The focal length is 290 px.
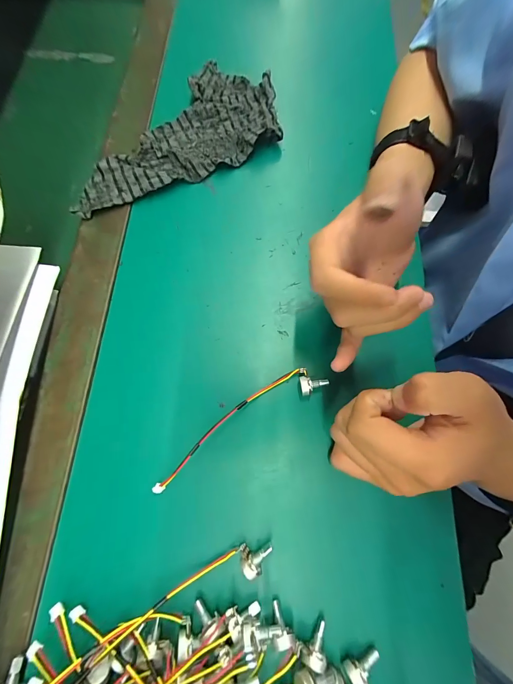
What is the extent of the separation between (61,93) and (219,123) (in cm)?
33.8

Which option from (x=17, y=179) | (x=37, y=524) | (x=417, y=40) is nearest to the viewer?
(x=37, y=524)

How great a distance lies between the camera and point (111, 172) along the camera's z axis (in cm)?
31.8

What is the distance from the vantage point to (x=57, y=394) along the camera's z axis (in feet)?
0.83

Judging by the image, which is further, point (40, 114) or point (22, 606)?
point (40, 114)

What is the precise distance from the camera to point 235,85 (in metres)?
0.36

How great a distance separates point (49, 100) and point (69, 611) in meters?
0.68

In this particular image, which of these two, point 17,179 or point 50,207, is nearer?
point 17,179

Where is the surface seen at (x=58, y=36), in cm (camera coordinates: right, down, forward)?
(-36.6, -56.6, 54.6)

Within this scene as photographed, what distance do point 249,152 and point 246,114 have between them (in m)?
0.06

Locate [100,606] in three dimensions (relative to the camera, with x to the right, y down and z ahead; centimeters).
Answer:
(-10.8, 18.3, 20.4)

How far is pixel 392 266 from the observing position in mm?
238

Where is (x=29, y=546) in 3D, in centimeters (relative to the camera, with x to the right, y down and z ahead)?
(-16.9, 15.2, 21.9)

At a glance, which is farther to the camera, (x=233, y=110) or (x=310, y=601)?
(x=233, y=110)

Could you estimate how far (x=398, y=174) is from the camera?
275 millimetres

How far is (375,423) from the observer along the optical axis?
172 millimetres

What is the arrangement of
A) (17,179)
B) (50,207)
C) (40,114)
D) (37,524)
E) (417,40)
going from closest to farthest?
1. (37,524)
2. (417,40)
3. (40,114)
4. (17,179)
5. (50,207)

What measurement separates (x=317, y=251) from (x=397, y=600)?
0.25 m

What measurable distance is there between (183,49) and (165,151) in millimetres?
333

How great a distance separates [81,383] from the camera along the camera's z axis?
25.8 cm

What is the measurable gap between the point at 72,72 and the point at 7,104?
0.16 meters

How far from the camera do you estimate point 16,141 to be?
21.74 inches

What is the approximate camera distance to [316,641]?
0.637ft
